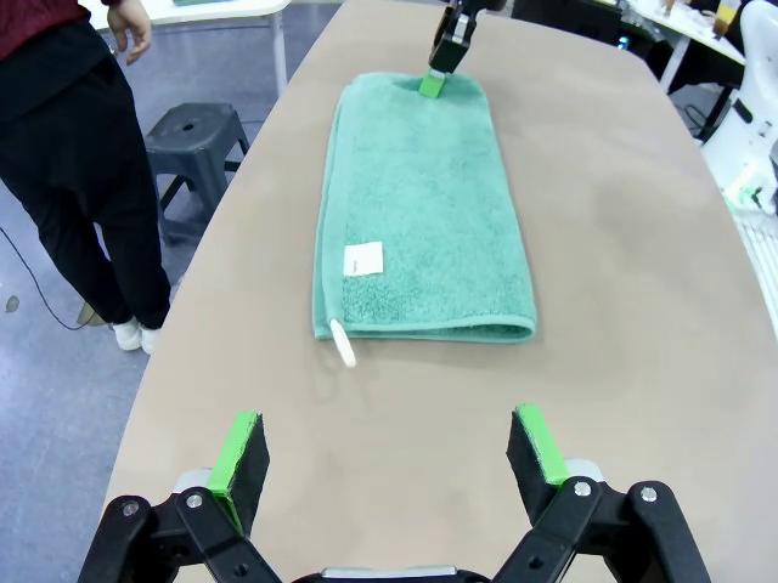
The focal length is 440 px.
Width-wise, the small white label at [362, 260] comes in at 3.0 centimetres.
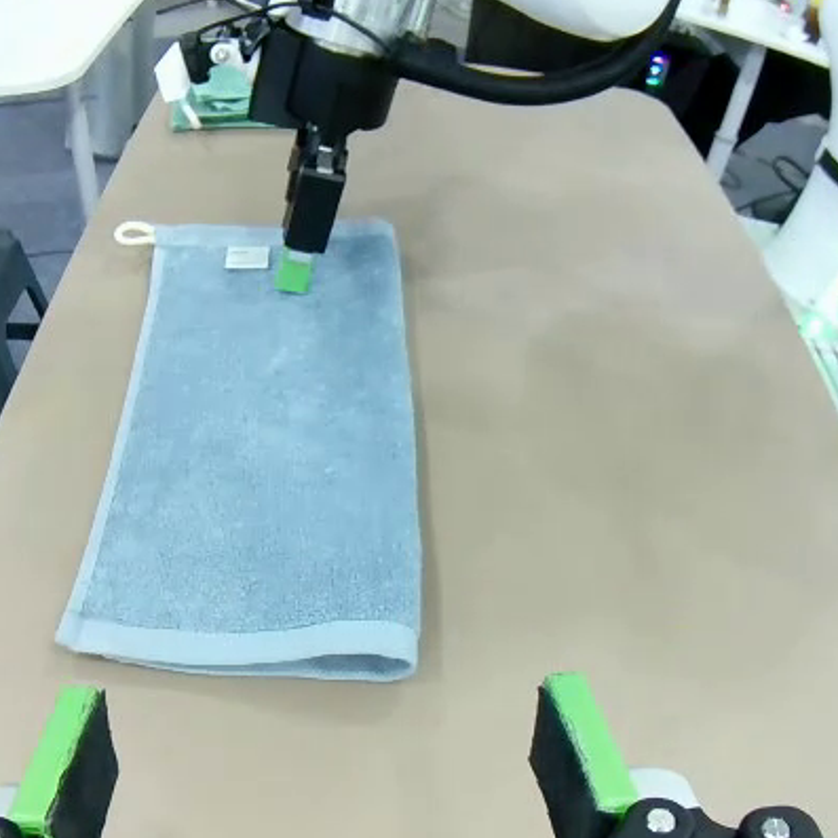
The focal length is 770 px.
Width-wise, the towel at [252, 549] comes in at 17.7 centimetres.
